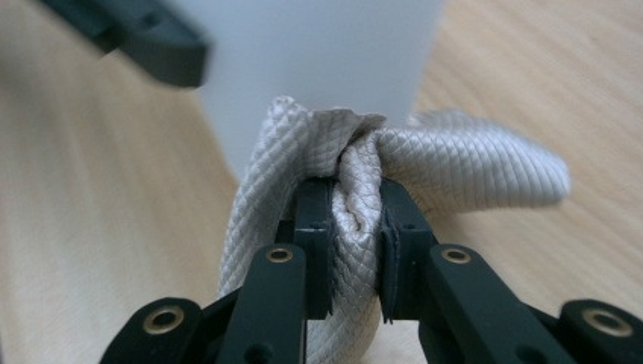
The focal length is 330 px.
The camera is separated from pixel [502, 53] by 20.8 cm.
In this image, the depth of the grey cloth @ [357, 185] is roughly 9.2 cm.
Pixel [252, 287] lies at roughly 6.0 cm from the camera.
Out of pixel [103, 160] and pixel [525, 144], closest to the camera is pixel [525, 144].
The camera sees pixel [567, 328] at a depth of 5.5 cm.
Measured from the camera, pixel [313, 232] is 7.5 cm away.
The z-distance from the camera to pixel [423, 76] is 20.1 cm.
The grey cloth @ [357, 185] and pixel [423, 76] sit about 13.8 cm from each other.
